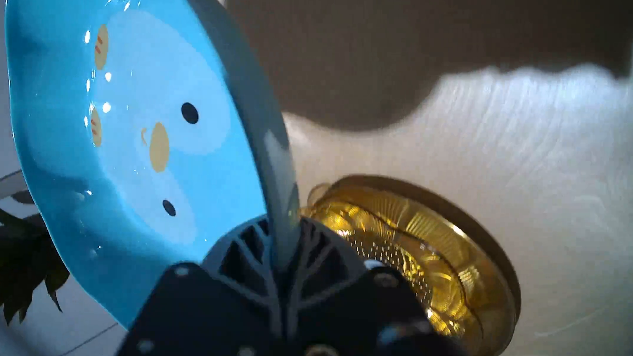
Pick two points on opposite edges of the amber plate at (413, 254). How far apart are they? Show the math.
Actual span ≈ 19.6 cm
Edge pixels: (344, 176), (515, 327)
Span in pixels = √((515 − 344)² + (327 − 176)²) = 228 px
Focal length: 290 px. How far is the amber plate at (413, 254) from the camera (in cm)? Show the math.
Distance = focal length × actual span ÷ span in pixels = 290 × 19.6 ÷ 228 = 24.9 cm
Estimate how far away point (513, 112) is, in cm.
15.8
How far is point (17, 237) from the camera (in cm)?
94.9
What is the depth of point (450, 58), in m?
0.174
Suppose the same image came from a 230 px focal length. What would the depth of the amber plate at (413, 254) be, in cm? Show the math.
Distance = focal length × actual span ÷ span in pixels = 230 × 19.6 ÷ 228 = 19.8 cm
